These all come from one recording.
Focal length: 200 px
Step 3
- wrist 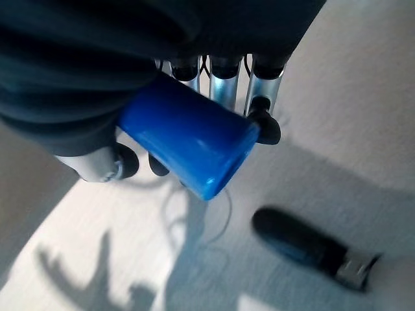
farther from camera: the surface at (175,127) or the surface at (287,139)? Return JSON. {"answer": "surface at (287,139)"}
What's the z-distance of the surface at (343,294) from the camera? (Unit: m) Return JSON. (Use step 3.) {"answer_m": 0.347}
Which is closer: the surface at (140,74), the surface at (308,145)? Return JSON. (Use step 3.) {"answer": "surface at (140,74)"}
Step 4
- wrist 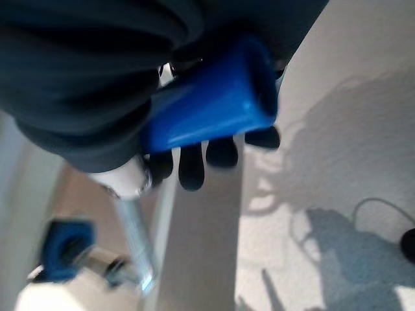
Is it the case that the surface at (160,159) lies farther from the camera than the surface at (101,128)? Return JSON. {"answer": true}
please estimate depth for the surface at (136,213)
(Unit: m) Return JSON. {"answer_m": 0.152}
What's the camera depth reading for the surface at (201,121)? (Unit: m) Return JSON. {"answer_m": 0.082}
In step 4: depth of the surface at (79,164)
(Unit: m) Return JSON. {"answer_m": 0.078}
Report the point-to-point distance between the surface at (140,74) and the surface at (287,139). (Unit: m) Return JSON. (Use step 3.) {"answer_m": 0.408}
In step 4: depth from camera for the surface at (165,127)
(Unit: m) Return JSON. {"answer_m": 0.092}
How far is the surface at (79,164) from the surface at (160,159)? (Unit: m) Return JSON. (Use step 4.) {"answer_m": 0.050}
